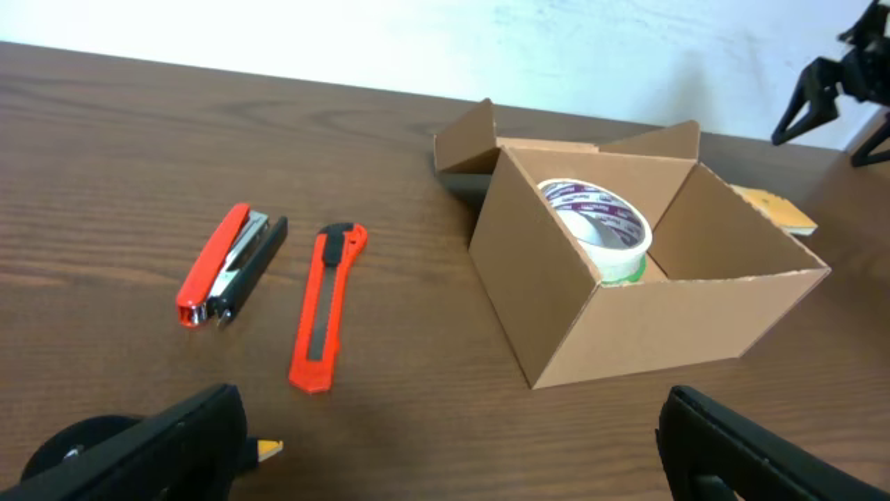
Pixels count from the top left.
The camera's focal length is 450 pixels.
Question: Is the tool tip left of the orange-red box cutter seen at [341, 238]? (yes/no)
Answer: no

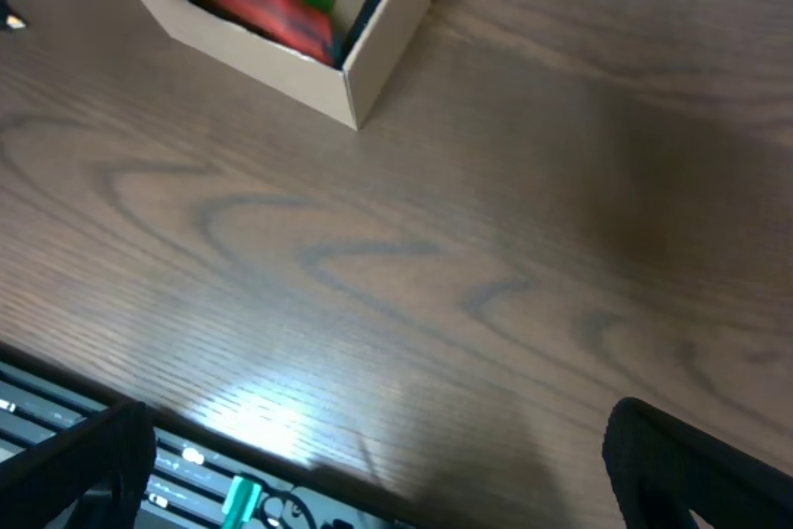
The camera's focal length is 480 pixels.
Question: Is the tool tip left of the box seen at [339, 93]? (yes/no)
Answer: no

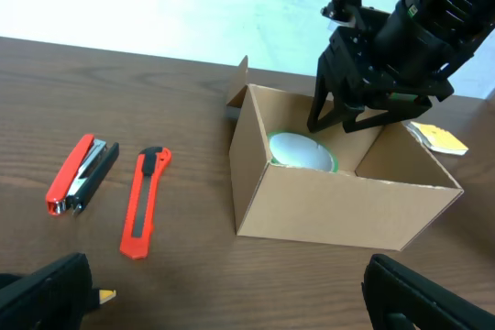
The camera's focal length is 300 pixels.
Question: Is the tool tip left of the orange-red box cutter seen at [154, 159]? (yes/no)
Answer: no

